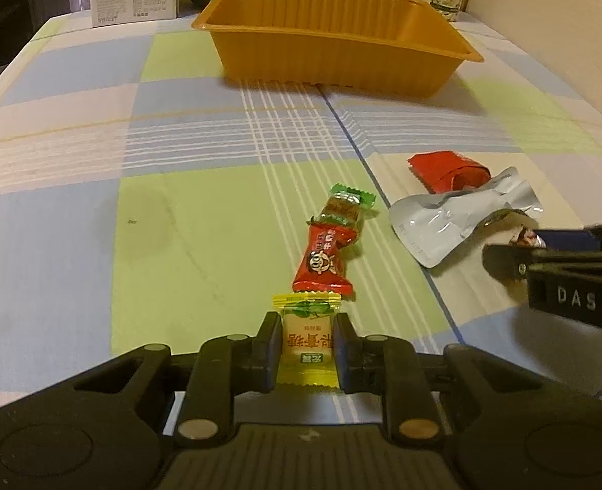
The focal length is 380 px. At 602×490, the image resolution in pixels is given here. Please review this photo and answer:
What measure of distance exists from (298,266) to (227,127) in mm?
144

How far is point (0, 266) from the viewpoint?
0.181 metres

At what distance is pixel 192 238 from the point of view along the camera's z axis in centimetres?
21.5

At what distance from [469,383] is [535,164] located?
31.8 cm

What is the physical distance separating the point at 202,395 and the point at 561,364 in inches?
8.12

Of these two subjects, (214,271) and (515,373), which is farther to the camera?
(214,271)

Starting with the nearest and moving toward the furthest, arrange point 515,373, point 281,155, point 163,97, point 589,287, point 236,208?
point 515,373 < point 589,287 < point 236,208 < point 281,155 < point 163,97

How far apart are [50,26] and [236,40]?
0.430m

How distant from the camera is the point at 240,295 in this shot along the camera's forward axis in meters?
0.194

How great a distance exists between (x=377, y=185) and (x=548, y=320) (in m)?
0.151

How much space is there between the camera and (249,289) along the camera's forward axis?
197mm

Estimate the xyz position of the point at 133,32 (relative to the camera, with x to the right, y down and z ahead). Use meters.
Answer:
(-0.230, -0.284, 0.419)

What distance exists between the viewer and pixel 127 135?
0.890ft

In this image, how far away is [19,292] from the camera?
0.173 m

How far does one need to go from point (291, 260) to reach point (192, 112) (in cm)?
17.3

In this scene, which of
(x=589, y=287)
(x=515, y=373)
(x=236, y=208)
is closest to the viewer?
(x=515, y=373)

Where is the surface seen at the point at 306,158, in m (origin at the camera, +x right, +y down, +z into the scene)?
(0.004, -0.064, 0.275)

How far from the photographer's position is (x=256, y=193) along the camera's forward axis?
24.5cm

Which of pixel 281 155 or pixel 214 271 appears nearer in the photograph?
pixel 214 271

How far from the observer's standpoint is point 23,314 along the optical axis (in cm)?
16.6

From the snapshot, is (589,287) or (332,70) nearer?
(589,287)

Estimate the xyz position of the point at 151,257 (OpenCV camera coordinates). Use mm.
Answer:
(-84, 8, 202)

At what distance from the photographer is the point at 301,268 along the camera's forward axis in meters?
0.201
